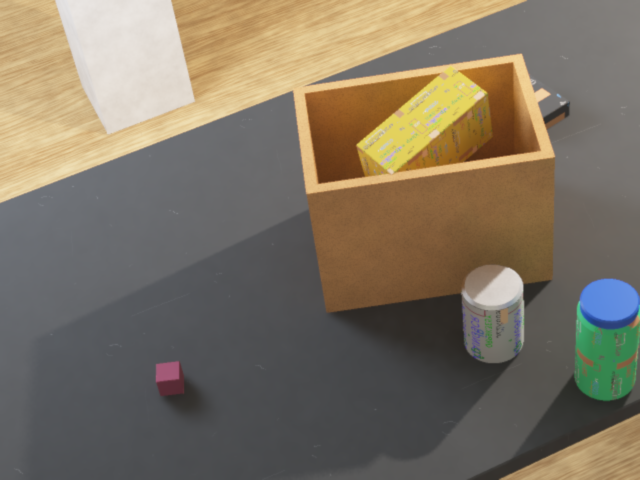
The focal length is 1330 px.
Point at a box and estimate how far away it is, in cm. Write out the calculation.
Position in the image: (430, 128)
Edges: (386, 173), (483, 91)
Apparent span = sqrt((483 - 386)**2 + (173 - 91)**2) = 127 px
Real span ~ 16.2 cm
Distance from the camera = focal length * real span / apparent span = 1330 * 16.2 / 127 = 169.7 cm
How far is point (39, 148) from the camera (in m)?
3.428
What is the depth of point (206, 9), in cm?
376.2
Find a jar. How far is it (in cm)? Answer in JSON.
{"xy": [607, 339], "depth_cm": 151.6}
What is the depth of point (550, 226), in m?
1.674
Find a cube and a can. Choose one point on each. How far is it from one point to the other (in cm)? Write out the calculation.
Cube: pixel (170, 378), depth ~ 166.7 cm
Can: pixel (492, 313), depth ~ 158.8 cm
Gap in the image plane ~ 40.2 cm
Depth gap = 166.7 - 158.8 = 7.9 cm
Straight-line distance = sqrt(gap in the image plane**2 + depth gap**2) = sqrt(40.2**2 + 7.9**2) = 41.0 cm
